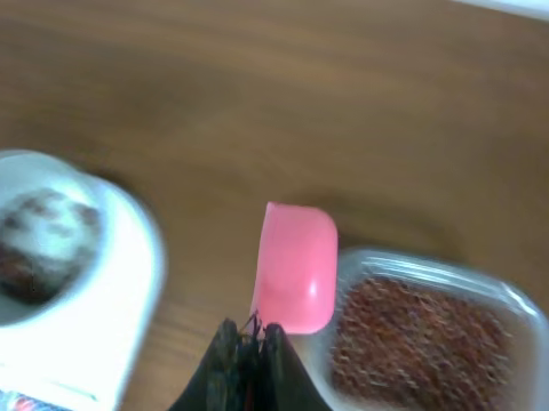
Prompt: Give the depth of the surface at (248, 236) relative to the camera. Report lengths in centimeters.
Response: 33.4cm.

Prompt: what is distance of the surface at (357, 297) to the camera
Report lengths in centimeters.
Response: 27.6cm.

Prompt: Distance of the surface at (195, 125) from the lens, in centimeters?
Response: 35.8cm.

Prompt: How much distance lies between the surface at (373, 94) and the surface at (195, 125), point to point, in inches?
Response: 7.1in.

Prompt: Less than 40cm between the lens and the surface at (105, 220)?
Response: Yes.

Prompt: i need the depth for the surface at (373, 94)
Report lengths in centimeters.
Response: 37.8cm.

